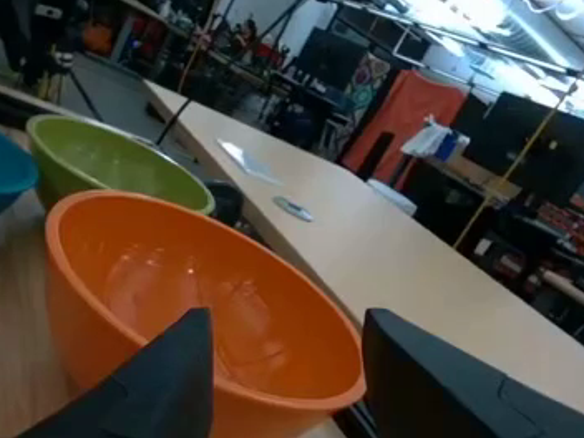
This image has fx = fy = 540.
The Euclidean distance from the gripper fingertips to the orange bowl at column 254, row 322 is 30.7 cm.
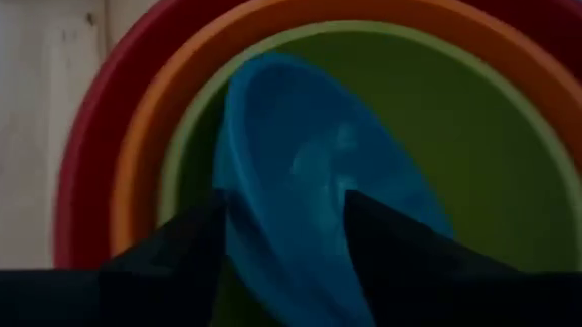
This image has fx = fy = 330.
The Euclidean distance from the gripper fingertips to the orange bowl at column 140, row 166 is 6.9 cm.
